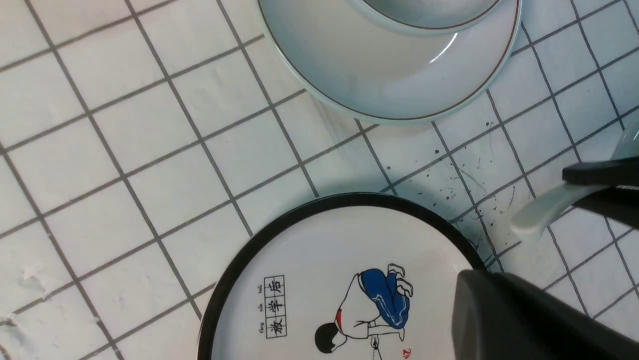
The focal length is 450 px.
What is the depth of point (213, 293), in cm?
24.9
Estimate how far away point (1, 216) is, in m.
0.242
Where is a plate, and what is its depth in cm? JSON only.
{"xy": [399, 74], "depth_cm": 29.3}
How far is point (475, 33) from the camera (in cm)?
30.0
